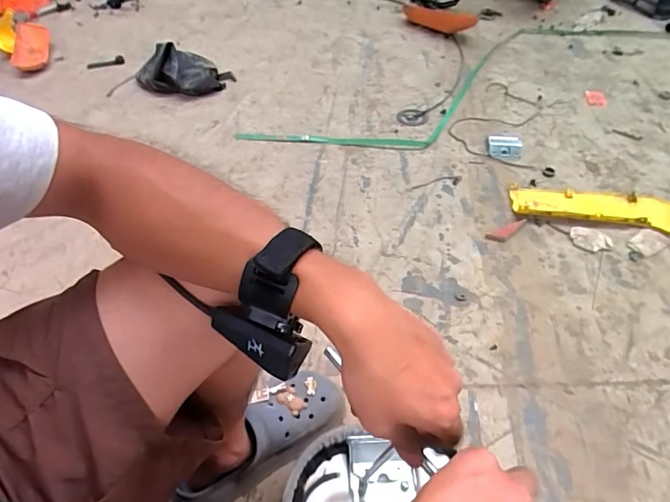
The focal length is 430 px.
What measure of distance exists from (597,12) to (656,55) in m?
0.346

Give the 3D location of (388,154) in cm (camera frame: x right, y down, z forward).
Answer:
(13.7, -24.8, 111.5)

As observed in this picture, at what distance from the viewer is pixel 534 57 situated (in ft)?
4.733

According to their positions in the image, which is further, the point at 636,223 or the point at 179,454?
the point at 636,223

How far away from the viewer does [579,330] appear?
0.783 m

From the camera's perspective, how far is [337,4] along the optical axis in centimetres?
158.4

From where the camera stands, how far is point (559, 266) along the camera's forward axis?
0.881m

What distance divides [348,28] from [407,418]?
1.512 m

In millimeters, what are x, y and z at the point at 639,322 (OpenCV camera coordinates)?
(553, 130, 788)

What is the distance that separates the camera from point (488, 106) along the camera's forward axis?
126.4 centimetres

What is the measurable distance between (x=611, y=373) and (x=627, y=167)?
1.937ft

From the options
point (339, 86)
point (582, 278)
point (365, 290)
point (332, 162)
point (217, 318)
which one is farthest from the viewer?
point (339, 86)

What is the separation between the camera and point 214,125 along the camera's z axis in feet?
3.978

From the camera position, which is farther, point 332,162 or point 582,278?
point 332,162

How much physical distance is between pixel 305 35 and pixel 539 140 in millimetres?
835

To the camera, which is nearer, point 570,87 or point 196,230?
point 196,230

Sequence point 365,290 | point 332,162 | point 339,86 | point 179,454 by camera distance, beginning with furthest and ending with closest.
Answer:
point 339,86 → point 332,162 → point 179,454 → point 365,290

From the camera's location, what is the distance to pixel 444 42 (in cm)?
146.2

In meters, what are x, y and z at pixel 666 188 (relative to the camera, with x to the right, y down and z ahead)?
(0.780, -0.148, 1.020)

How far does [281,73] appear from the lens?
1.339 meters

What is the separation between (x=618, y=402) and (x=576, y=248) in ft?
1.070

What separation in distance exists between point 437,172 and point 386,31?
0.697 metres

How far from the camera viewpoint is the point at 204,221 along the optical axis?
0.282 m
